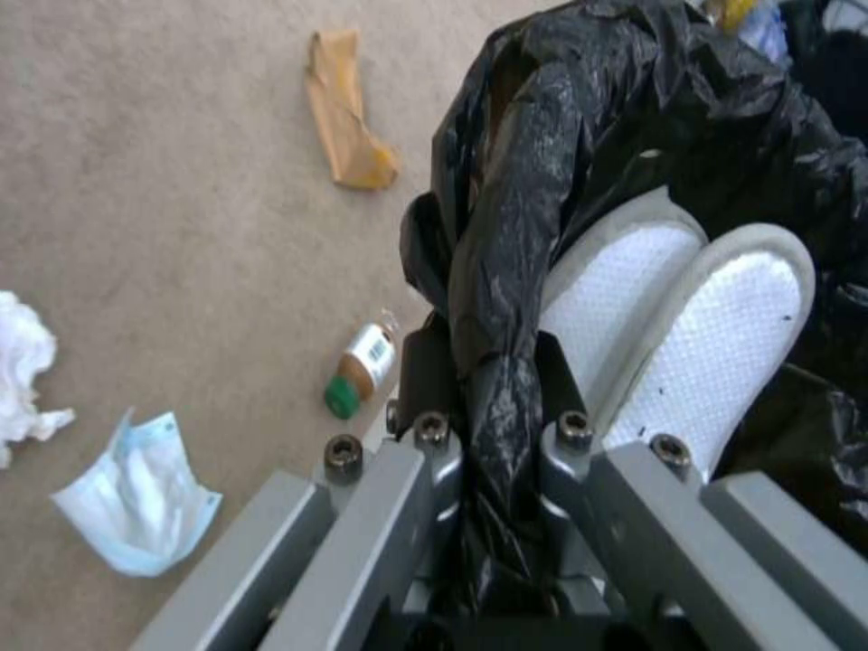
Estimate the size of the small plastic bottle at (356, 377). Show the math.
Real span: about 14.7 cm
Edge pixels: (335, 414), (393, 315)
Apparent span = sqrt((393 - 335)^2 + (414 - 315)^2) = 115 px
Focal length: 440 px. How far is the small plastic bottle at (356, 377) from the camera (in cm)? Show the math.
Distance = focal length * real span / apparent span = 440 * 14.7 / 115 = 56.2 cm
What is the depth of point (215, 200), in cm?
52.5
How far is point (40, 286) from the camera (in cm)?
40.5
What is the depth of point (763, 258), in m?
0.172
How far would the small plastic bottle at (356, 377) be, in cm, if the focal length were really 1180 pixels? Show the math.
Distance = focal length * real span / apparent span = 1180 * 14.7 / 115 = 150.8 cm
